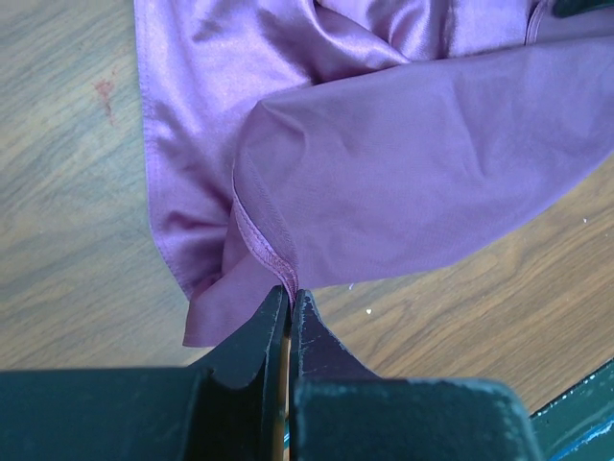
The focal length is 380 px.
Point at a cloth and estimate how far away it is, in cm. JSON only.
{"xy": [336, 141], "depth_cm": 23.7}
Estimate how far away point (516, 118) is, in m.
0.251
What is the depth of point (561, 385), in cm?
35.7
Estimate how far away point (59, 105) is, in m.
0.207
